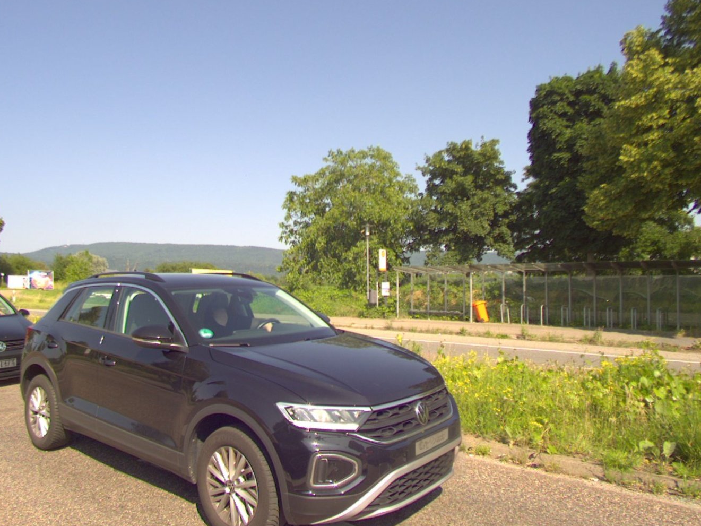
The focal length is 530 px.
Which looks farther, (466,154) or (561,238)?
(466,154)

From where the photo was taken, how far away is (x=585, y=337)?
19001 millimetres

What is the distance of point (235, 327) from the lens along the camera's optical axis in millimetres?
4817

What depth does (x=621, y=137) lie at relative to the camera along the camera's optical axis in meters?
20.2

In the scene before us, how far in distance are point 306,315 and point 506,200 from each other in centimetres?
2782

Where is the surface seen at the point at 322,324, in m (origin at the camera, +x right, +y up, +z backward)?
(-0.24, -0.51, -4.58)

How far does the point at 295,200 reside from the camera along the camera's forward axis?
3777cm

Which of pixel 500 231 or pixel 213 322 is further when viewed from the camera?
pixel 500 231

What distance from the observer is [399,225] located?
36.3 meters

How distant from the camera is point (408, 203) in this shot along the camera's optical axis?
33.6 metres

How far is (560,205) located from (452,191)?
5964 mm

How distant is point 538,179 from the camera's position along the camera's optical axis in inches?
1271

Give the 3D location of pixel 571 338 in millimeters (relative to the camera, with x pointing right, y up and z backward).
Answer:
(7405, -2479, -18780)

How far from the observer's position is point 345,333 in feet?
14.5

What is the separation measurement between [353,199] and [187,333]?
85.3 feet

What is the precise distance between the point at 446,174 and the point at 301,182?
31.2ft

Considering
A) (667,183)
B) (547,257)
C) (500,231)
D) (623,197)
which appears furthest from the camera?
(547,257)

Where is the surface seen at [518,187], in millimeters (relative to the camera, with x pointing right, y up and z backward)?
(9410, 4139, -31216)

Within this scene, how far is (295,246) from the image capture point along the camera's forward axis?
37.7m

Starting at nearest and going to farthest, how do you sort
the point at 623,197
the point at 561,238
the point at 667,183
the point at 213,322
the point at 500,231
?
1. the point at 213,322
2. the point at 667,183
3. the point at 623,197
4. the point at 561,238
5. the point at 500,231

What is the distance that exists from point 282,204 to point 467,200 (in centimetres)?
1250

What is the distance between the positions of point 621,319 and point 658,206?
18.3 feet

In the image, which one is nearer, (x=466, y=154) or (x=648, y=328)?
(x=648, y=328)
